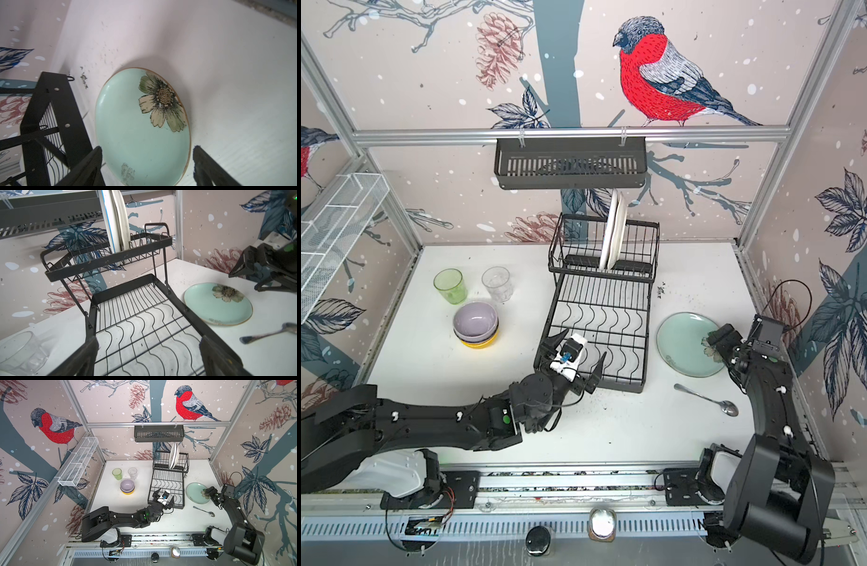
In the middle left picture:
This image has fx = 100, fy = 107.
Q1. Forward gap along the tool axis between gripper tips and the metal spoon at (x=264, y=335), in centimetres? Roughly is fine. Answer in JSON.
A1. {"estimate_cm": 12}

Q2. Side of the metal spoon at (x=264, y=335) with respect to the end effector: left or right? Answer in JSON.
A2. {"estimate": "right"}

